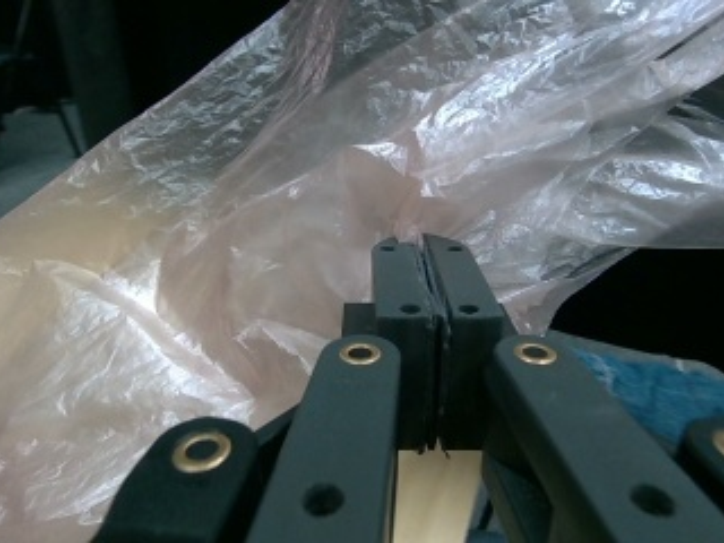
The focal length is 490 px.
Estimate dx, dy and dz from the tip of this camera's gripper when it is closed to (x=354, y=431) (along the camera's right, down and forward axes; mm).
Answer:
(-14, 17, -52)

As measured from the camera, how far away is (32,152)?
6.444 feet

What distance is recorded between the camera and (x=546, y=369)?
0.231 feet

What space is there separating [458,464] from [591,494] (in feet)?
1.27

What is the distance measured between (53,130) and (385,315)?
255.1cm

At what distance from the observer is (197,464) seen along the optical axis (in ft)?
0.18

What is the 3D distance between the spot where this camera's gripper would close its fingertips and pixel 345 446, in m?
0.06

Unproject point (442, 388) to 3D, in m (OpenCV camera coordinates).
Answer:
(0.014, 0.021, 0.086)

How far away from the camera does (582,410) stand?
0.06m

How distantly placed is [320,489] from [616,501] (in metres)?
0.03

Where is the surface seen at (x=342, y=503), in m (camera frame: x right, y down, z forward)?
(-0.002, 0.024, 0.050)

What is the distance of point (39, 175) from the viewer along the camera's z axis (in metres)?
1.84

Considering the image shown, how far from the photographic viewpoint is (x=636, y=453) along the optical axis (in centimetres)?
5.4

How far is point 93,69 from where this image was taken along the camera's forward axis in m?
1.36

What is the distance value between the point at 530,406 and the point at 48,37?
2349mm

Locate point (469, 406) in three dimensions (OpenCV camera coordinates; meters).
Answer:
(0.019, 0.024, 0.086)

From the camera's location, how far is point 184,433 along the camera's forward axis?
2.40 inches

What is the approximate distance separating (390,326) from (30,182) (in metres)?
2.11

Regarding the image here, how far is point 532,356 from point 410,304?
0.074 feet

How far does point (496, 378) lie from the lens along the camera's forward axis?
0.07 meters
